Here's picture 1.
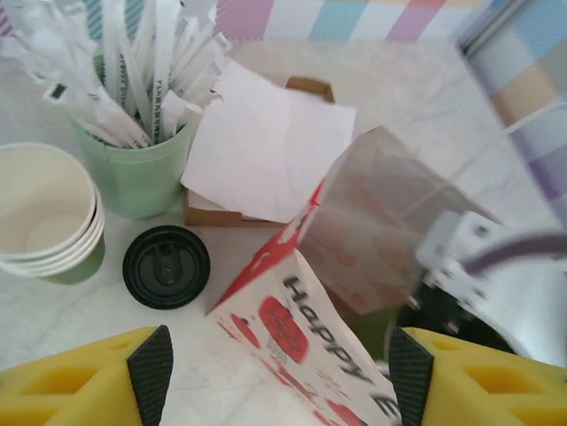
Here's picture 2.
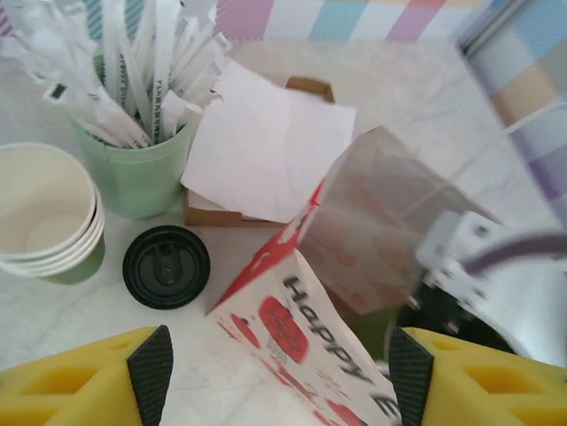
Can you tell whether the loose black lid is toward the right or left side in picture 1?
left
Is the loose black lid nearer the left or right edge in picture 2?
left
